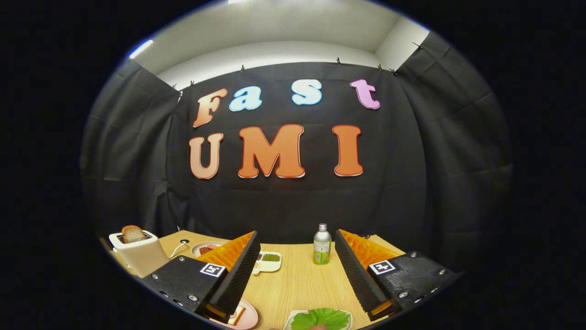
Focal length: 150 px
What's the depth of the surface at (292, 88) in this frame? (in cm) Use a full sentence. The estimated depth of the surface at (292, 88) from the camera is 83.2 cm.
So how far away from us is the surface at (249, 216) in this picture? (in cm) Use a full sentence. In camera coordinates, the surface at (249, 216) has a depth of 76.1 cm.
Can you tell how far the surface at (218, 203) is from the camera? (in cm) Use a full sentence. Along the camera's viewing axis, the surface at (218, 203) is 79.7 cm out.
In the actual world, the surface at (218, 203) is how far from the surface at (261, 152)? (in cm) Use a full sentence. The Euclidean distance from the surface at (218, 203) to the surface at (261, 152) measures 44.4 cm.
